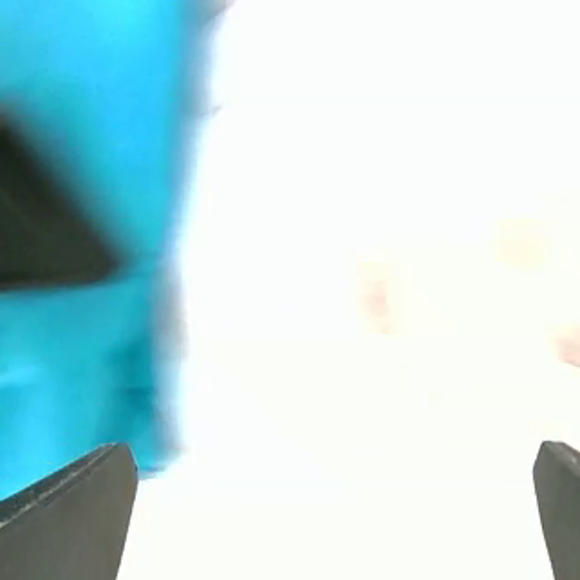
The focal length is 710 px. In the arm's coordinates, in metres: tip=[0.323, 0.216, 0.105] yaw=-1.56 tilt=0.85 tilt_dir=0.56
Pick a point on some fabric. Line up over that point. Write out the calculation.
Fabric: pixel (76, 24)
Where the gripper would land: (498, 379)
Offset right in the picture ≈ -0.136 m
Offset up in the picture ≈ 0.119 m
Picture right, in the arm's axes = (cos(yaw), sin(yaw)) = (cos(-1.56), sin(-1.56)) = (0.011, -1.000)
Picture up, in the arm's axes = (-sin(yaw), cos(yaw)) = (1.000, 0.011)
Move = offset right · picture right + offset up · picture up = -0.136 · (0.011, -1.000) + 0.119 · (1.000, 0.011) = (0.118, 0.137) m
Target = tip + move = (0.323, 0.216) + (0.118, 0.137) = (0.441, 0.353) m
Length of the move = √(0.118² + 0.137²) = 0.181 m
Lined up before moving (within 0.02 m)? 0.181 ≥ 0.02, so no
